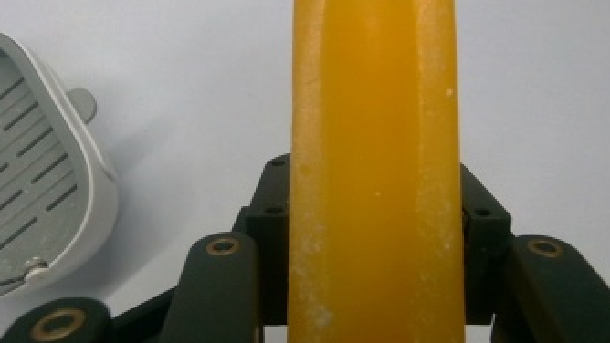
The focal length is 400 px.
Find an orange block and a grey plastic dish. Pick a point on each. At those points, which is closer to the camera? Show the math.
Orange block: at (373, 187), depth ≈ 7.4 cm
Grey plastic dish: at (19, 187), depth ≈ 18.7 cm
Compare the depths: 7.4 < 18.7
Closer to the camera: orange block
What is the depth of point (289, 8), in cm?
26.4
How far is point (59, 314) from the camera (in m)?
0.060
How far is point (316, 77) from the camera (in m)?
0.078
